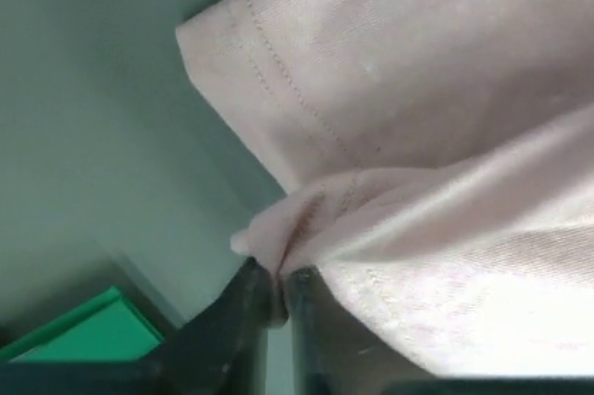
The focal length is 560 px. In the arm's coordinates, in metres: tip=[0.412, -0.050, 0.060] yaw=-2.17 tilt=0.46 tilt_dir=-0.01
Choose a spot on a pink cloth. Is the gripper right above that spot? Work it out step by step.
Pink cloth: pixel (474, 85)
Going straight down, the gripper lands at: (278, 270)
Gap right in the picture ≈ 0.045 m
Gap up in the picture ≈ 0.045 m
Picture right, in the arm's axes = (cos(yaw), sin(yaw)) = (cos(-2.17), sin(-2.17)) = (-0.564, -0.826)
Picture up, in the arm's axes = (-sin(yaw), cos(yaw)) = (0.826, -0.564)
Move = gap right × picture right + gap up × picture up = 0.045 × (-0.564, -0.826) + 0.045 × (0.826, -0.564) = (0.012, -0.063) m
Target = tip + move = (0.412, -0.050) + (0.012, -0.063) = (0.424, -0.113) m
Length of the move = √(0.012² + (-0.063)²) = 0.064 m
Lined up (within 0.02 m)? 0.064 ≥ 0.02, so no
